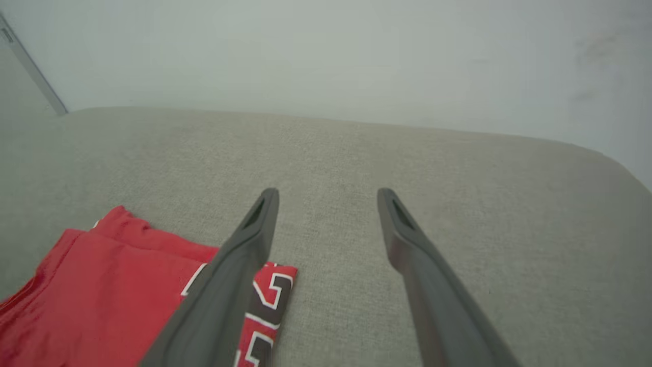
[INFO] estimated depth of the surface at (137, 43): 607 mm
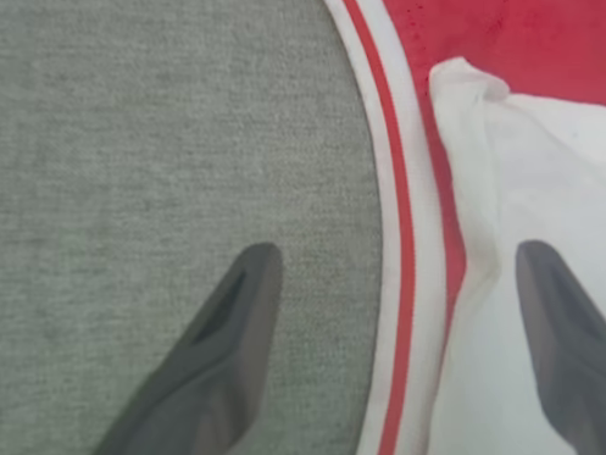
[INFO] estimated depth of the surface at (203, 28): 164 mm
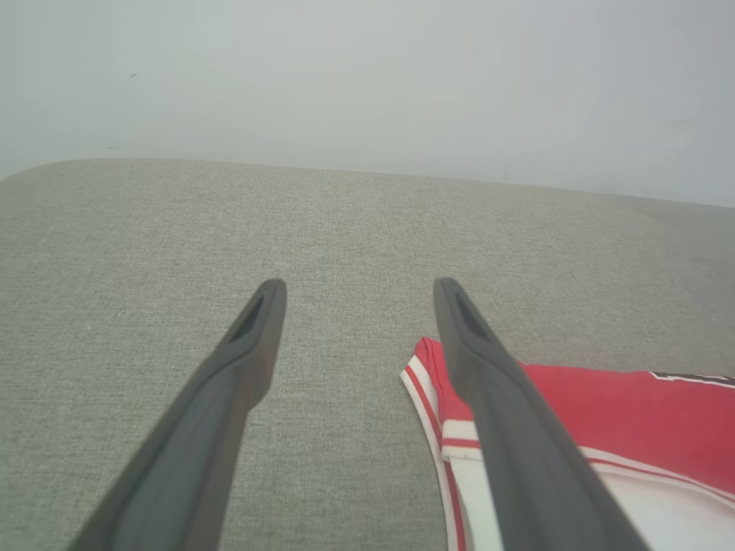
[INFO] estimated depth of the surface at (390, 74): 519 mm
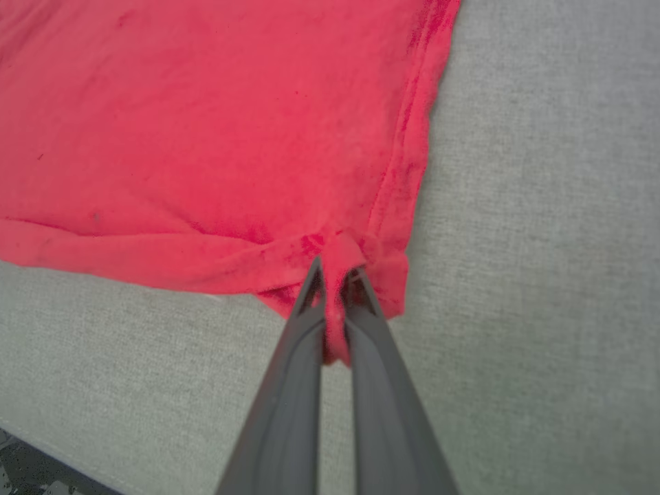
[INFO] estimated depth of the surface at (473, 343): 141 mm
